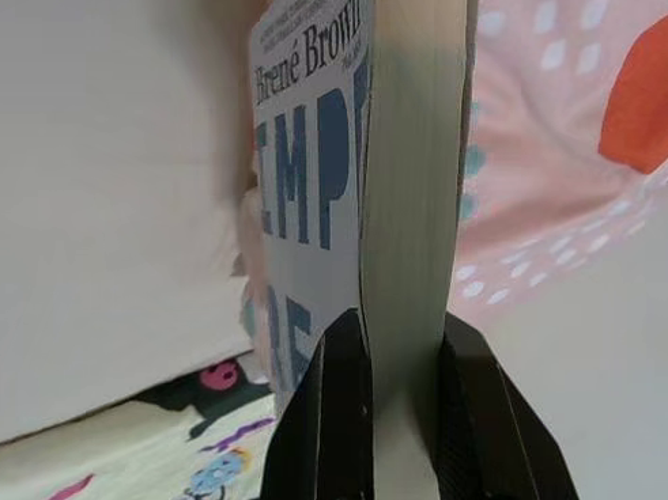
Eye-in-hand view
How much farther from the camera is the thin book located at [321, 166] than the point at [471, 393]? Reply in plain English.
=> The gap is 58 mm.
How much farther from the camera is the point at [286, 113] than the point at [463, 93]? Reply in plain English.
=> The gap is 64 mm.
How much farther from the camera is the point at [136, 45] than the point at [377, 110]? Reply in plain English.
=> The gap is 104 mm.
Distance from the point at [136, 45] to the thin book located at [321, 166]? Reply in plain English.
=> ~103 mm
